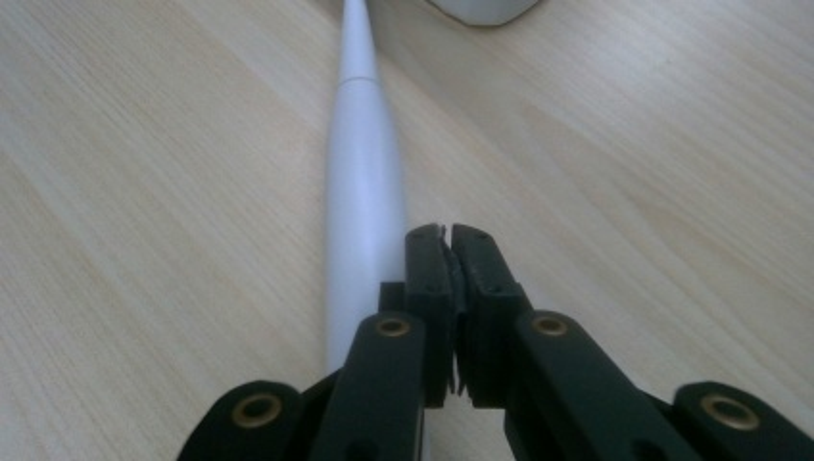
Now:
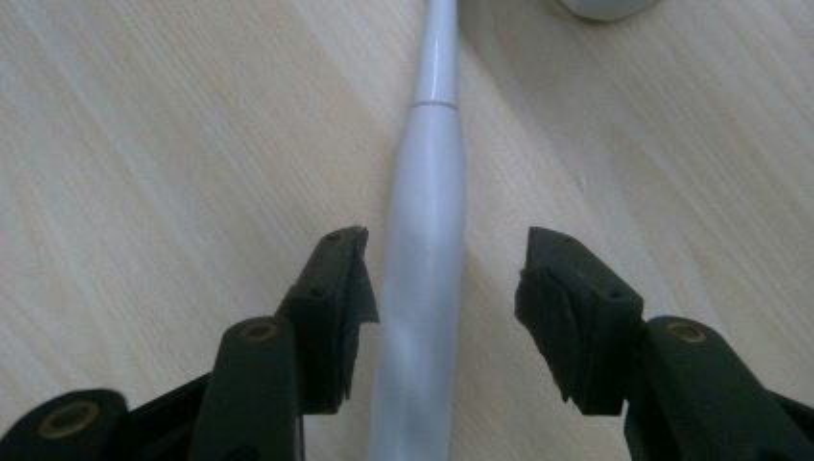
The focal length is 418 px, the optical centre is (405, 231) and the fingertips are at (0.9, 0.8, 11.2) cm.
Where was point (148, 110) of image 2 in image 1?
[66, 134]
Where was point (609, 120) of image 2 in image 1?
[518, 97]
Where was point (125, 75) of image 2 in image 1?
[43, 107]
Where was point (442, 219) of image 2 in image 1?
[376, 181]
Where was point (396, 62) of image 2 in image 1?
[318, 72]
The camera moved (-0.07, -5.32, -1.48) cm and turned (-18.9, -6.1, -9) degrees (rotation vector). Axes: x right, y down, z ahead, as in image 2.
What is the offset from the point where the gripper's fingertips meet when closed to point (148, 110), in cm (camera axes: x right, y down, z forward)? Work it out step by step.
Match in image 1: (66, 134)
Lens distortion: small
Corrected for the turn = (66, 134) rotated by (18.9, 6.1, 9) degrees = (119, -70)
Parallax in y = -70 - 110 = -180 px
Pixels from centre = -70 - 231 = -301 px
Depth = (focal length * move down - pixels from centre * move ahead) / parallax = (418 * (-5.32) - (-301) * (-1.48)) / (-180) = (-2223.76 - 445.48) / (-180) = -2669.24 / (-180) = 14.8 cm
Right of the camera = (x - centre x) * depth / focal length = (148 - 405) * 14.8 / 418 = -9.1 cm
Down from the camera = (y - centre y) * depth / focal length = (110 - 231) * 14.8 / 418 = -4.3 cm
From the fingertips = (right, down, depth) - fingertips = (-9.1, -4.3, 14.8) - (0.9, 0.8, 11.2) = (-10.0, -5.1, 3.6) cm
Between the fingers? no
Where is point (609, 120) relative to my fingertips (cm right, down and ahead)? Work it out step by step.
Match in image 1: (518, 97)
Lens distortion: small
Corrected for the turn = (518, 97) rotated by (18.9, 6.1, 9) degrees = (630, -60)
Parallax in y = -60 - 120 = -180 px
Pixels from centre = -60 - 231 = -291 px
Depth = (focal length * move down - pixels from centre * move ahead) / parallax = (418 * (-5.32) - (-291) * (-1.48)) / (-180) = (-2223.76 - 430.68) / (-180) = -2654.44 / (-180) = 14.7 cm
Right of the camera = (x - centre x) * depth / focal length = (609 - 405) * 14.7 / 418 = 7.2 cm
Down from the camera = (y - centre y) * depth / focal length = (120 - 231) * 14.7 / 418 = -3.9 cm
From the fingertips = (right, down, depth) - fingertips = (7.2, -3.9, 14.7) - (0.9, 0.8, 11.2) = (6.3, -4.7, 3.5) cm
Between the fingers? no
